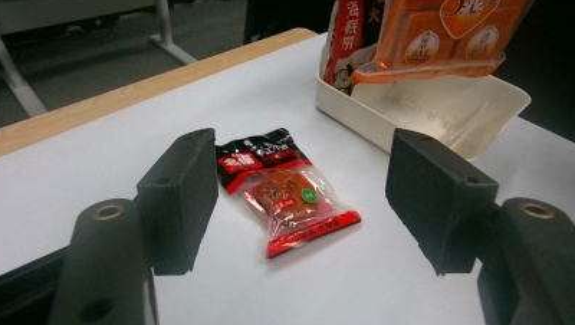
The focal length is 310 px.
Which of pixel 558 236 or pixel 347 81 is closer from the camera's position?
pixel 558 236

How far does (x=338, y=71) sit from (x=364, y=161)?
12.3 cm

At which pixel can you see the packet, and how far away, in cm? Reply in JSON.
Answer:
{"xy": [285, 190], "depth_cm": 31.4}

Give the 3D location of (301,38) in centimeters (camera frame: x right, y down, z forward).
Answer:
(2.9, -26.1, 65.7)

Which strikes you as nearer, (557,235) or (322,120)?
(557,235)

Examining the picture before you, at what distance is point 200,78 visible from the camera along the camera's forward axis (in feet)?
1.624

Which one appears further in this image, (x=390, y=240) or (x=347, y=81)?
(x=347, y=81)

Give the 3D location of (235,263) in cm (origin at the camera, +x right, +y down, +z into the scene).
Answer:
(-4.6, 9.0, 27.5)

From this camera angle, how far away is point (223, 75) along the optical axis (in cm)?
48.9

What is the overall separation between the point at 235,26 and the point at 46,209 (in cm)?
212.8

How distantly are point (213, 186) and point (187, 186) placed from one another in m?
0.024

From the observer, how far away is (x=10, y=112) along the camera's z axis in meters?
1.308

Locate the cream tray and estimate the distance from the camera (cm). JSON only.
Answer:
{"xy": [483, 115], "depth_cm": 41.4}

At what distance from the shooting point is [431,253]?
8.6 centimetres

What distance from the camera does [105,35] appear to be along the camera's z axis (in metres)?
1.877

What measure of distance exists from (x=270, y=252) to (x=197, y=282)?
6.6cm

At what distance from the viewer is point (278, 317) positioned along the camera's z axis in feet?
0.814

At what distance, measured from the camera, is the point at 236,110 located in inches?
16.96

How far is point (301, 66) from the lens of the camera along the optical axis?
0.542 metres
